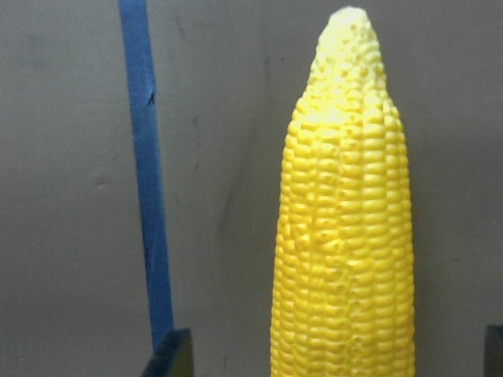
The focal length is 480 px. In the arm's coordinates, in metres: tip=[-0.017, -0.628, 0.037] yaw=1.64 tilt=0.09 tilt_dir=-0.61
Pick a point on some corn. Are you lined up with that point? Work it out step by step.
Corn: pixel (341, 330)
Where the gripper would land: (334, 338)
Offset right in the picture ≈ 0.002 m
Offset up in the picture ≈ 0.010 m
Picture right, in the arm's axes = (cos(yaw), sin(yaw)) = (cos(1.64), sin(1.64)) = (-0.069, 0.998)
Picture up, in the arm's axes = (-sin(yaw), cos(yaw)) = (-0.998, -0.069)
Move = offset right × picture right + offset up × picture up = 0.002 × (-0.069, 0.998) + 0.010 × (-0.998, -0.069) = (-0.010, 0.001) m
Target = tip + move = (-0.017, -0.628) + (-0.010, 0.001) = (-0.027, -0.627) m
Distance to move = √((-0.010)² + 0.001²) = 0.010 m
Lined up (within 0.02 m)? 0.010 < 0.02, so yes
